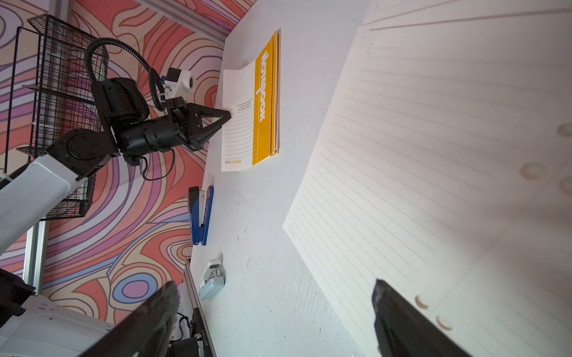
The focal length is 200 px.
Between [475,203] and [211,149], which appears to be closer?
[475,203]

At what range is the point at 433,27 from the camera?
144 millimetres

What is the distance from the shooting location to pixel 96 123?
0.516m

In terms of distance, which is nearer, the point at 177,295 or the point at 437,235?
the point at 177,295

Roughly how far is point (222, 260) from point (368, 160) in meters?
0.372

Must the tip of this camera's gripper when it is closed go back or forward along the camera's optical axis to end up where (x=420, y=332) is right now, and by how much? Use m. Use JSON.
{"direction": "back", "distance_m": 0.031}

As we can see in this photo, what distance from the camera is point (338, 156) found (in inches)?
7.88

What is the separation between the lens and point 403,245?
14.3 centimetres

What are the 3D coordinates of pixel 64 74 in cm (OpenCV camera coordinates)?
(-50.2, -22.9, 46.9)

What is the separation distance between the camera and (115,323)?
62.4cm

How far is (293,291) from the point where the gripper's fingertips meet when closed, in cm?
16.3

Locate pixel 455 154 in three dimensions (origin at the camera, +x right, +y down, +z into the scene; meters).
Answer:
(0.110, -0.014, 0.124)

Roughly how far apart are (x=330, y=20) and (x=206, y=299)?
53.4 cm

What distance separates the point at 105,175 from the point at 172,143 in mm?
344

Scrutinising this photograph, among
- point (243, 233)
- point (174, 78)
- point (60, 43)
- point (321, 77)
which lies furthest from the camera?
point (60, 43)

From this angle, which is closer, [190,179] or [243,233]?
[243,233]

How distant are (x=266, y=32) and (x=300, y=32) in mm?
133

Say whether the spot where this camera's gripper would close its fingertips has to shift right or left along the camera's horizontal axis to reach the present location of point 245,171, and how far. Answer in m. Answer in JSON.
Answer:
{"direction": "left", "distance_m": 0.065}

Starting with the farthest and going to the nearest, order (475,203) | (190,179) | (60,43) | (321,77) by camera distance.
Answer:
(190,179) → (60,43) → (321,77) → (475,203)

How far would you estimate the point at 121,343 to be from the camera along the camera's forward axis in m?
0.062

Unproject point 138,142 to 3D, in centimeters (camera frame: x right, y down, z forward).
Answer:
(-25.9, -6.2, 37.3)

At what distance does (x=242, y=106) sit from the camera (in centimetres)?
41.4

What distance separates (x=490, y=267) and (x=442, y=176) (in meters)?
0.051

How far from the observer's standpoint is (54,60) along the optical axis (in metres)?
0.443

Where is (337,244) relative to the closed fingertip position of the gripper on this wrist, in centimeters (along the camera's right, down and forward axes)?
(5.6, 0.8, 9.4)

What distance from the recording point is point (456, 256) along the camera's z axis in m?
0.118

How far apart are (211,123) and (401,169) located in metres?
0.350
